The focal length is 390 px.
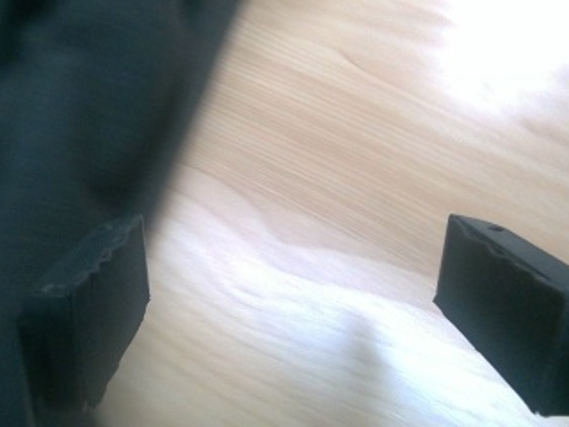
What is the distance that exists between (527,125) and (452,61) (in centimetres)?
4.9

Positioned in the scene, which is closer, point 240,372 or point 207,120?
point 240,372

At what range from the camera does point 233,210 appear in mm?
161

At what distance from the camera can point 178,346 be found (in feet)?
0.44

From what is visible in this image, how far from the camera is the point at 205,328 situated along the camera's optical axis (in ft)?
0.45

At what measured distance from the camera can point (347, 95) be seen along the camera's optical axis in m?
0.19

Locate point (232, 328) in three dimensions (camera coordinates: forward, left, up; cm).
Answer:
(13.9, 1.9, -4.2)

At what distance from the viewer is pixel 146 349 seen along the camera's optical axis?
0.13m

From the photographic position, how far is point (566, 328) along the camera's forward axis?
0.07 m

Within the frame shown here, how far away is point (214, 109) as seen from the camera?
0.607 feet

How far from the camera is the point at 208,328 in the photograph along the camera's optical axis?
0.14 meters

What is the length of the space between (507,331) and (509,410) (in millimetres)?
73

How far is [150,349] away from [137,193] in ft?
0.20

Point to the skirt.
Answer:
[16, 134]

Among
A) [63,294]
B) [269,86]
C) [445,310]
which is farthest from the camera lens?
[269,86]

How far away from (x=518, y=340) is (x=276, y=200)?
0.10 m

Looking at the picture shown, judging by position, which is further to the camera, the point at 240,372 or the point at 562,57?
the point at 562,57

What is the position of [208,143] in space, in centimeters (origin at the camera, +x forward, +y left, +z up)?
(17.6, 3.5, 3.2)
